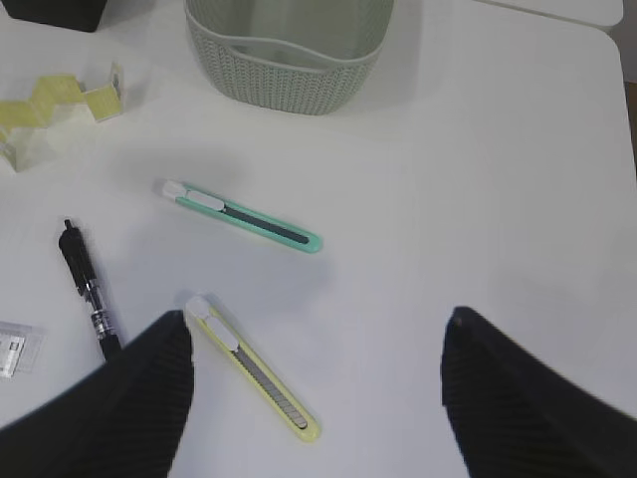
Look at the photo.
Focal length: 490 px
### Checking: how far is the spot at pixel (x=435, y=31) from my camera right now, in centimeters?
About 48.5cm.

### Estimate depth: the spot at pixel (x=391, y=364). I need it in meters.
0.361m from the camera.

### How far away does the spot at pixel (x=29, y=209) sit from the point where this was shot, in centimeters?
Roughly 36.6cm from the viewpoint.

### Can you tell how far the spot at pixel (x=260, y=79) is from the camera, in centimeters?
Roughly 37.3cm.

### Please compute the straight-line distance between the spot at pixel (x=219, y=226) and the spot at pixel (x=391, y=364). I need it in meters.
~0.167m

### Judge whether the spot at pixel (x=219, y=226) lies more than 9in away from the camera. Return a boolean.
True

